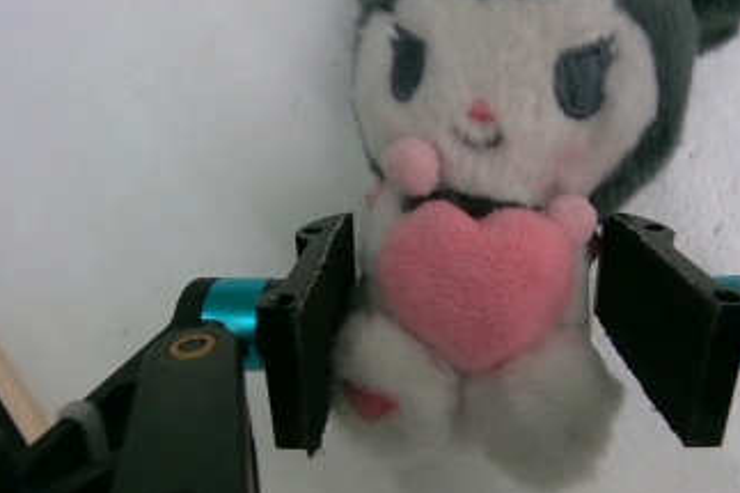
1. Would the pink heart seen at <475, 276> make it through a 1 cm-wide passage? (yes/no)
No
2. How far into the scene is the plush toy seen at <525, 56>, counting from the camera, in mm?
Approximately 83 mm
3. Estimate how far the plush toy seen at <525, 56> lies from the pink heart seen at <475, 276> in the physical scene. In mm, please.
Approximately 40 mm
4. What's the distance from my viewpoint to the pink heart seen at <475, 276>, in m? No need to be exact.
Approximately 0.07 m
